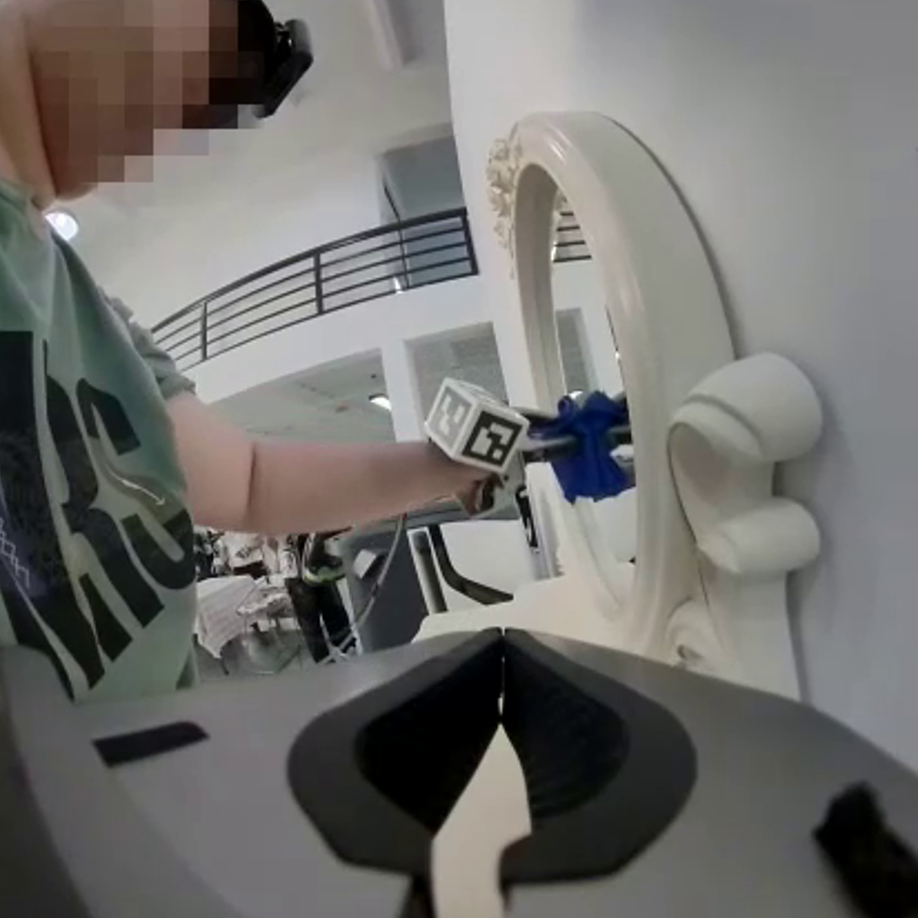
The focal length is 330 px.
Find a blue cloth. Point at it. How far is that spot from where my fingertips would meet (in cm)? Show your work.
Where the fingertips would meet: pixel (479, 620), depth ≈ 10.7 cm
Blue cloth: pixel (587, 472), depth ≈ 40.3 cm
Ahead = object depth - fingertip depth = 40.3 - 10.7 = 29.6 cm
Right of the fingertips ≈ 11.4 cm
Down from the fingertips ≈ -4.1 cm
Total distance = √(ahead² + right² + down²) = √(29.6² + 11.4² + (-4.1)²) = 32.0 cm
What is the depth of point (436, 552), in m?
1.020
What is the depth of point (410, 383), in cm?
269.8
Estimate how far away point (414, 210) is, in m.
2.955
